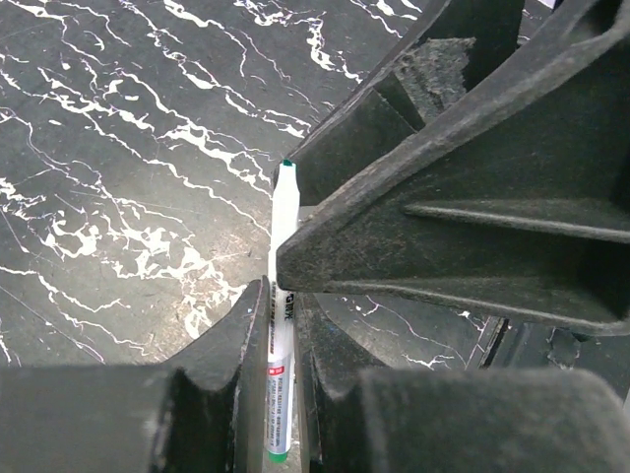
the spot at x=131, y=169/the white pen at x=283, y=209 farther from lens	spot at x=131, y=169
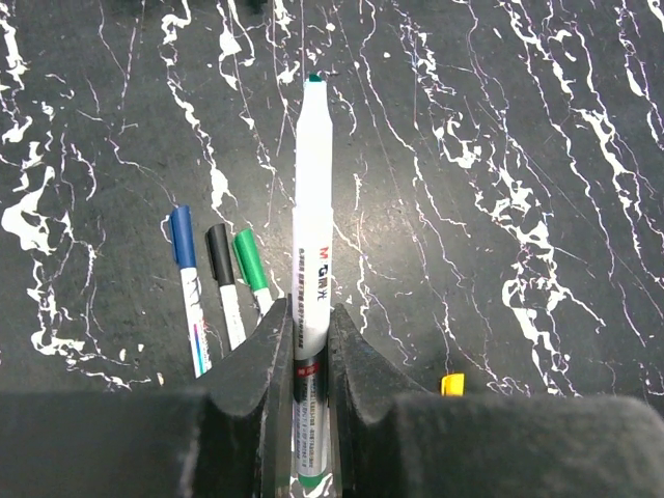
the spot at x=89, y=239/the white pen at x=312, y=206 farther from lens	spot at x=89, y=239
